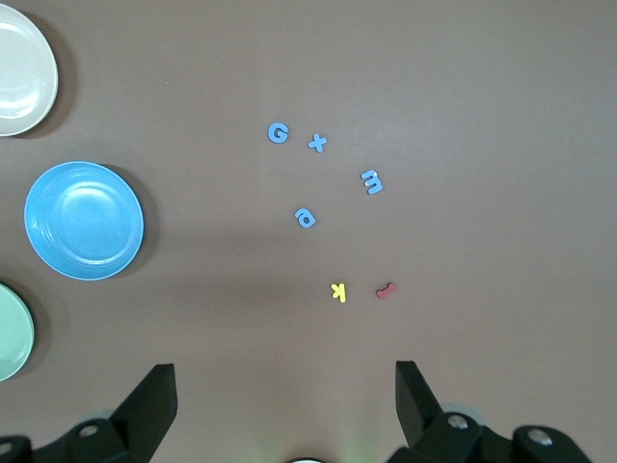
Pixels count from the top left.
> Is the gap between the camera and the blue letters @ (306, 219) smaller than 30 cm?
no
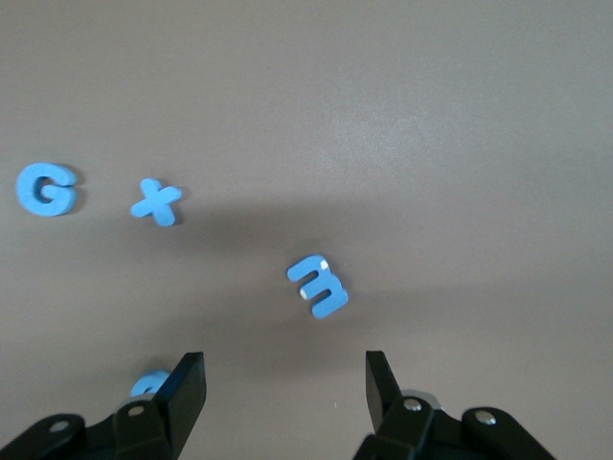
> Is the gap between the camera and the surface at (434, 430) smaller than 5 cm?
no
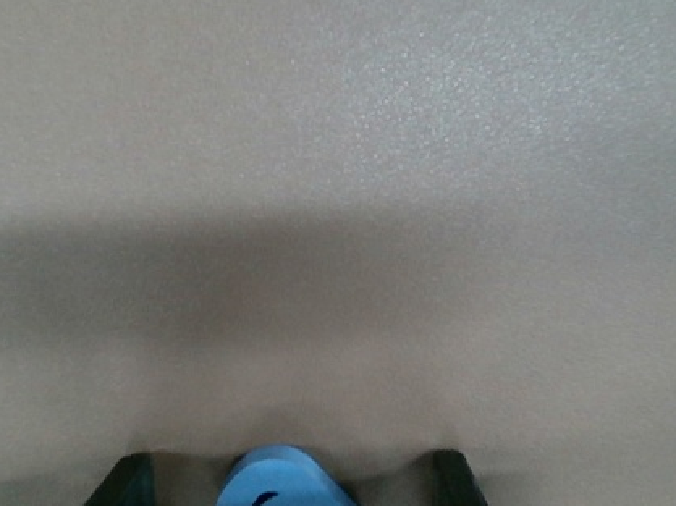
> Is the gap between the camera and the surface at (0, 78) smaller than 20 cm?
yes
